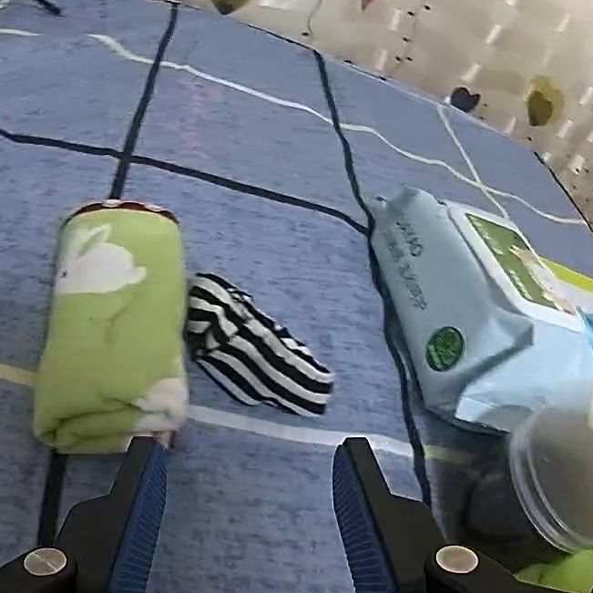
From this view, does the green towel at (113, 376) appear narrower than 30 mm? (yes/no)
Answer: no
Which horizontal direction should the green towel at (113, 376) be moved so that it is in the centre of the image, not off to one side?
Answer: right
